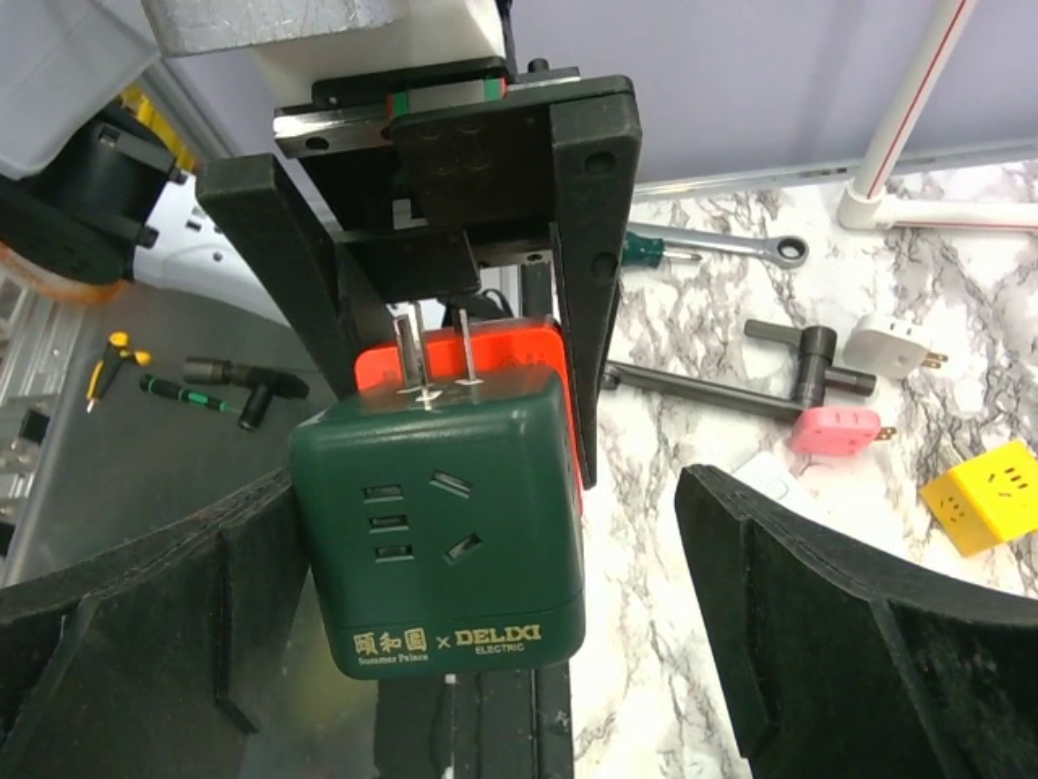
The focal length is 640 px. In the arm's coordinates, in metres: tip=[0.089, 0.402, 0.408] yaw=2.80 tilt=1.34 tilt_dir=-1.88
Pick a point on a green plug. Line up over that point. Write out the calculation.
Green plug: pixel (446, 520)
Spot straight below the gripper: (497, 477)
Offset right in the image: about -0.006 m
Offset up in the image: about -0.016 m
Image right, in the arm's axes = (cos(yaw), sin(yaw)) = (cos(2.80), sin(2.80)) = (-0.942, 0.335)
Image up, in the arm's axes = (-sin(yaw), cos(yaw)) = (-0.335, -0.942)
Move = offset right * image right + offset up * image up = -0.006 * (-0.942, 0.335) + (-0.016) * (-0.335, -0.942) = (0.011, 0.013) m
New position = tip + move = (0.089, 0.402) + (0.011, 0.013) = (0.100, 0.415) m
Length of the move = sqrt(0.011^2 + 0.013^2) = 0.017 m
Already lined up (within 0.02 m)? 0.017 < 0.02, so yes
